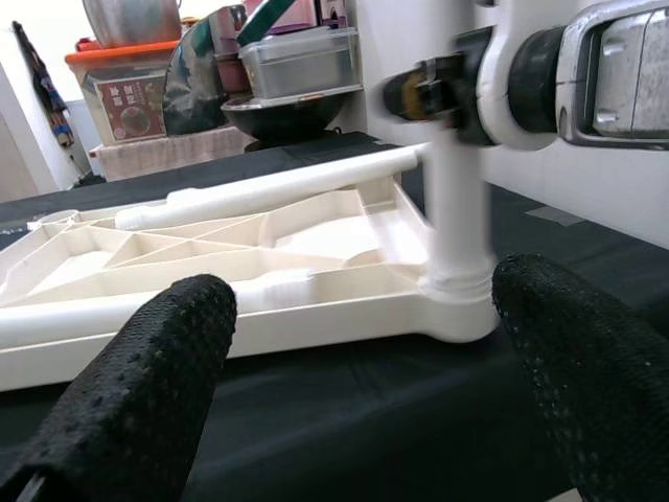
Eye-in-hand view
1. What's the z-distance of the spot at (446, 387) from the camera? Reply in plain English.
241 mm.
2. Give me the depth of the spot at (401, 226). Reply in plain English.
That's 448 mm.
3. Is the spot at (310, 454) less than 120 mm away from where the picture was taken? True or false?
False.
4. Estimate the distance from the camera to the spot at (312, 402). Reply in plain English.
242 mm.
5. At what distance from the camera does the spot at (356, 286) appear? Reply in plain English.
302 mm from the camera.
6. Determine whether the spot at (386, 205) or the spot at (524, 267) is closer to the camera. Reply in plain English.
The spot at (524, 267) is in front.
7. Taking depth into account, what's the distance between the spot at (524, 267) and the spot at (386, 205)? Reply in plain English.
About 417 mm.
